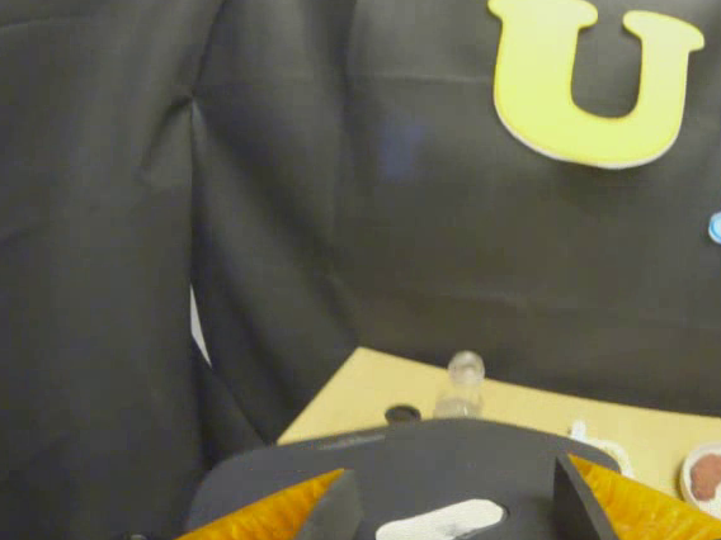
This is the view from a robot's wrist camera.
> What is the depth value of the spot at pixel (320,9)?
It's roughly 23.9 in from the lens.
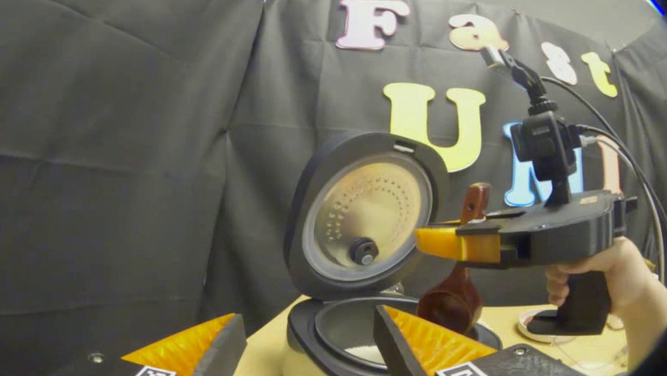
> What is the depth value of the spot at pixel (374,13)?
It's roughly 38.1 in from the lens.
